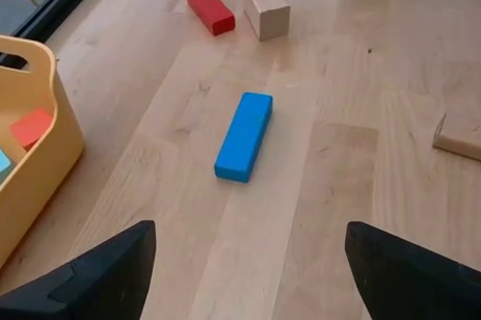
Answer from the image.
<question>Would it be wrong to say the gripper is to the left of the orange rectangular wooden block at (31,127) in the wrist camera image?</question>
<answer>Yes</answer>
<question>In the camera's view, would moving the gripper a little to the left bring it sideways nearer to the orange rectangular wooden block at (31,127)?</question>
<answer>Yes</answer>
